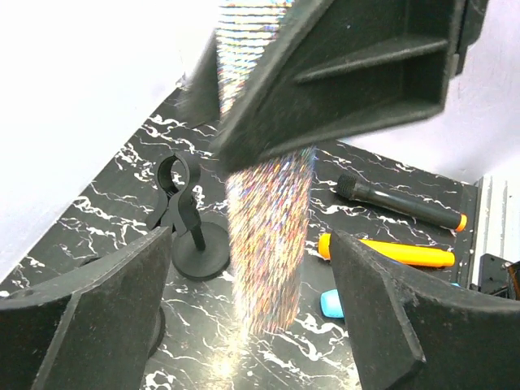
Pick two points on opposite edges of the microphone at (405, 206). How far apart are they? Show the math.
Actual size ≈ 24.7 cm
Endpoints: (337, 182), (464, 227)
Size in pixels = √((464 - 337)² + (227 - 182)²) = 135 px
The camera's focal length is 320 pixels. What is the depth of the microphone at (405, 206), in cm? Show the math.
Depth = focal length × actual size / size in pixels = 320 × 24.7 / 135 = 58.5 cm
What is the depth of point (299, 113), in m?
0.114
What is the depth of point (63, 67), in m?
0.514
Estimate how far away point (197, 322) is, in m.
0.513
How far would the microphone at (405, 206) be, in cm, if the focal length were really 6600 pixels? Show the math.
Depth = focal length × actual size / size in pixels = 6600 × 24.7 / 135 = 1207.6 cm
